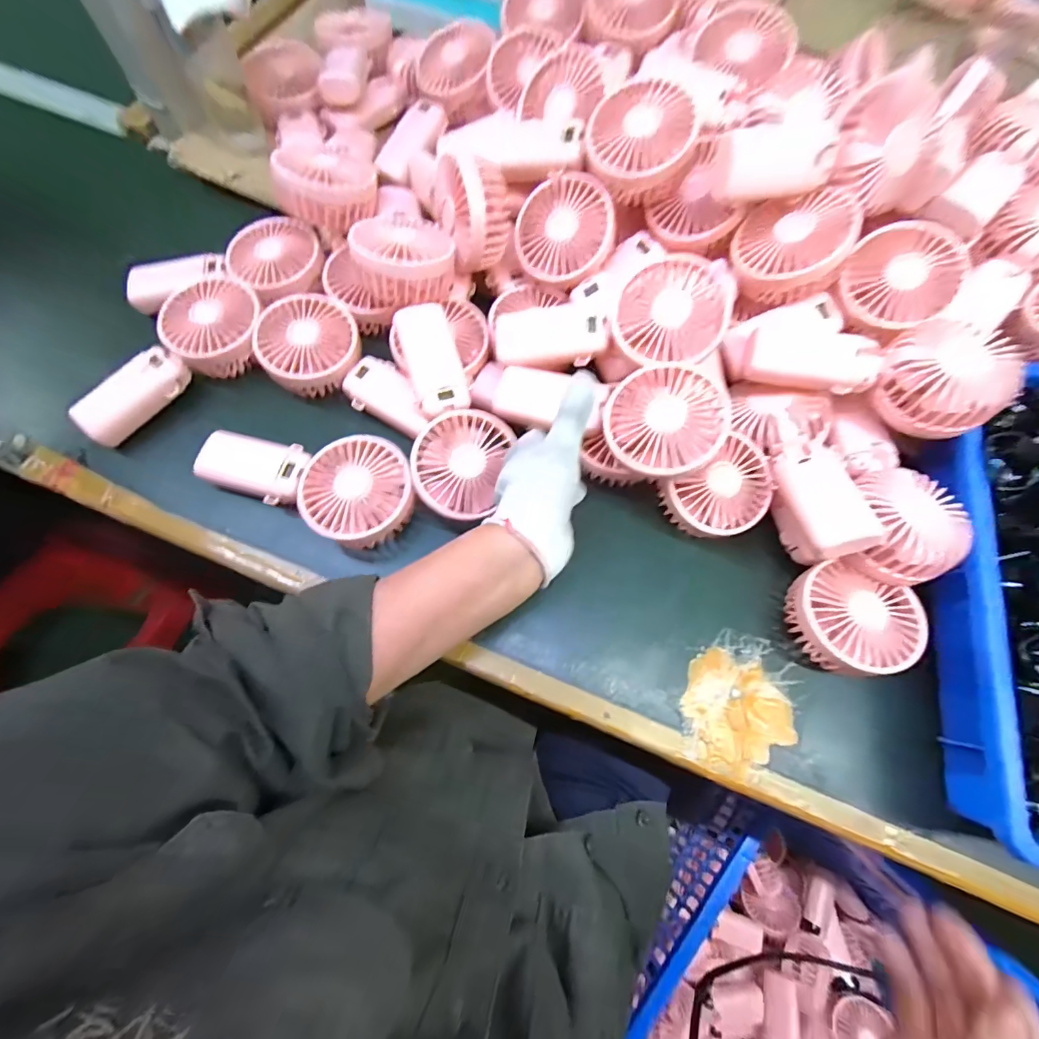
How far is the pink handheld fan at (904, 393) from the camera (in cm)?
37.1
